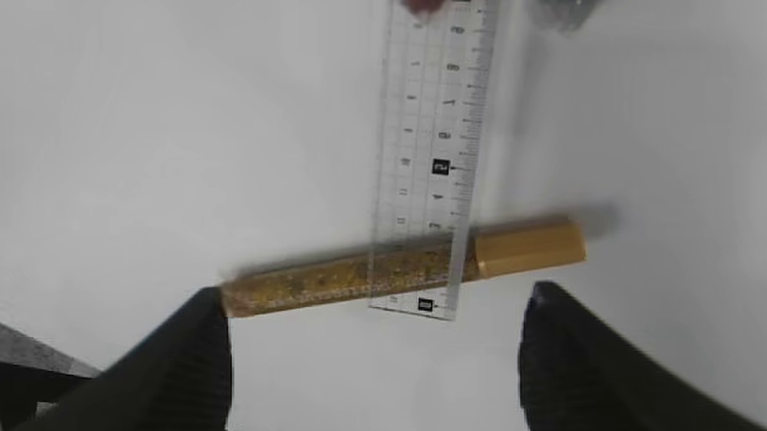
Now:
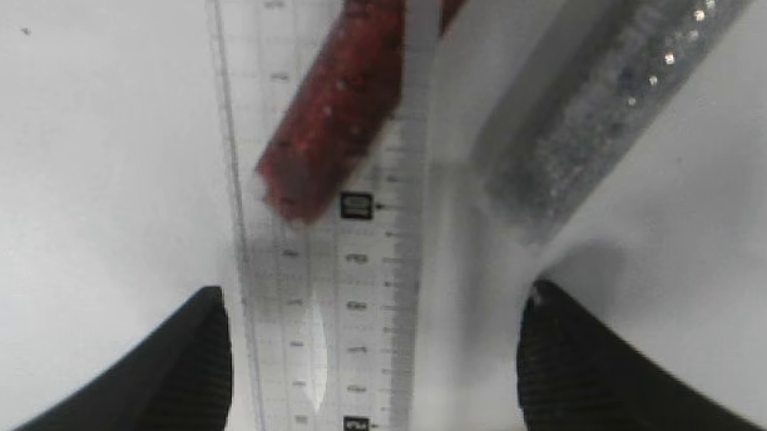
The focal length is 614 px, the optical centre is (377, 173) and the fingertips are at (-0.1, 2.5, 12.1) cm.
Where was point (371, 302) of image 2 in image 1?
[462, 64]
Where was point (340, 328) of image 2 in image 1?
[440, 84]
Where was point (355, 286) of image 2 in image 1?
[453, 51]
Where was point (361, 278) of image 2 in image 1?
[458, 45]
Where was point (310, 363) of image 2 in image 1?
[417, 113]
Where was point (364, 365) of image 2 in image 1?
[452, 114]
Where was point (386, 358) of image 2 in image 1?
[467, 110]
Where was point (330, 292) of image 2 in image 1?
[437, 56]
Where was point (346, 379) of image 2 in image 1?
[439, 126]
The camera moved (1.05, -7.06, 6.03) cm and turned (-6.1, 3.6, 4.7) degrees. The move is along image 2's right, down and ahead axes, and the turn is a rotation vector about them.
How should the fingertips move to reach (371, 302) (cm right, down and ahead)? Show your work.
Match in image 1: (462, 64)
Lens distortion: small
Without the rotation = (462, 64) rotated by (6.1, -3.6, -4.7) degrees = (413, -9)
Shift in y = -9 - 302 = -311 px
Pixels from centre = -9 - 173 = -182 px
Depth = (focal length * move down - pixels from centre * move ahead) / shift = (614 * (-7.06) - (-182) * 6.03) / (-311) = (-4334.84 - (-1097.46)) / (-311) = -3237.38 / (-311) = 10.4 cm
Right of the camera = (x - centre x) * depth / focal length = (371 - 377) * 10.4 / 614 = -0.1 cm
Down from the camera = (y - centre y) * depth / focal length = (302 - 173) * 10.4 / 614 = 2.2 cm
Offset = (right, down, depth) - fingertips = (-0.1, 2.2, 10.4) - (-0.1, 2.5, 12.1) = (0.0, -0.3, -1.7) cm
Would closing now pinch that exact spot? maybe
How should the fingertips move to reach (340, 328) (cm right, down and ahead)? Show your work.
Match in image 1: (440, 84)
Lens distortion: small
Without the rotation = (440, 84) rotated by (6.1, -3.6, -4.7) degrees = (392, 13)
Shift in y = 13 - 328 = -315 px
Pixels from centre = 13 - 173 = -160 px
Depth = (focal length * move down - pixels from centre * move ahead) / shift = (614 * (-7.06) - (-160) * 6.03) / (-315) = (-4334.84 - (-964.8)) / (-315) = -3370.04 / (-315) = 10.7 cm
Right of the camera = (x - centre x) * depth / focal length = (340 - 377) * 10.7 / 614 = -0.6 cm
Down from the camera = (y - centre y) * depth / focal length = (328 - 173) * 10.7 / 614 = 2.7 cm
Offset = (right, down, depth) - fingertips = (-0.6, 2.7, 10.7) - (-0.1, 2.5, 12.1) = (-0.5, 0.2, -1.4) cm
Would closing now pinch that exact spot? yes
